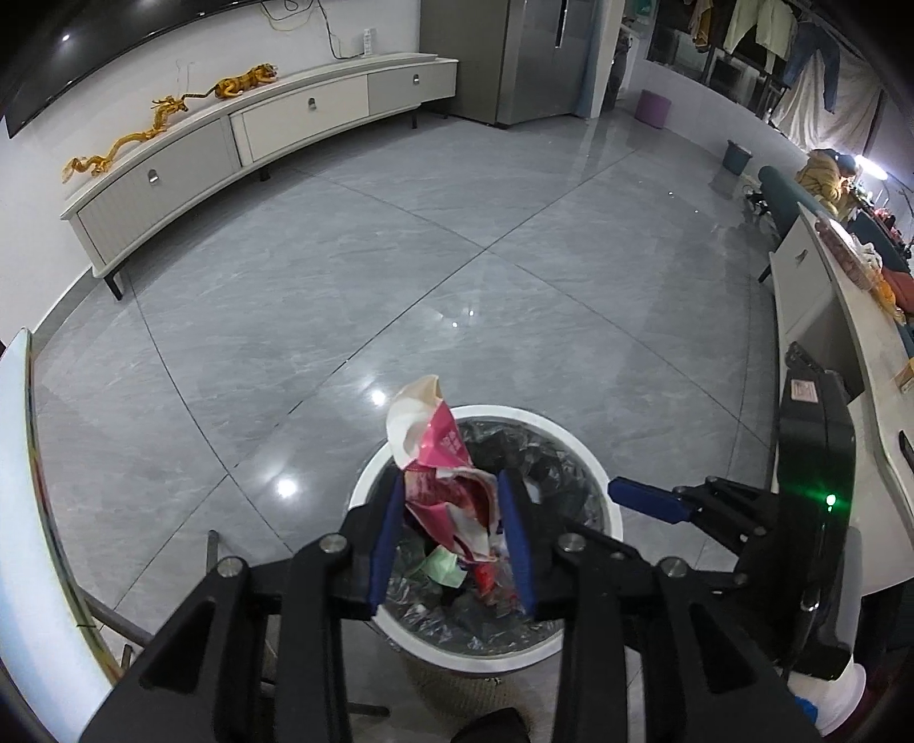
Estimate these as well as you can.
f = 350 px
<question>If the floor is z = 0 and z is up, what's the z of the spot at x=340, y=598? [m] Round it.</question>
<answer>0.49</answer>
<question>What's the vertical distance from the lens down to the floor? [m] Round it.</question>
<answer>0.56</answer>
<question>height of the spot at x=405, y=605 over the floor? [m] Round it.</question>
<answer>0.26</answer>
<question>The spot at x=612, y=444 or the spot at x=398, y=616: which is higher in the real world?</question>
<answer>spot at x=398, y=616</answer>
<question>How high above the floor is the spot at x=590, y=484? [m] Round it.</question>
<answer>0.27</answer>
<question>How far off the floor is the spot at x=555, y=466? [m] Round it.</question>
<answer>0.26</answer>
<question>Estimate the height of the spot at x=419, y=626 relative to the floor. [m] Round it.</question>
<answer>0.26</answer>
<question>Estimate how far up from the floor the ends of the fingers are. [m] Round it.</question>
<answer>0.43</answer>
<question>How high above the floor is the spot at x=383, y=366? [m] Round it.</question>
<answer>0.00</answer>
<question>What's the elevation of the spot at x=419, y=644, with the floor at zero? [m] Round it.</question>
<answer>0.27</answer>
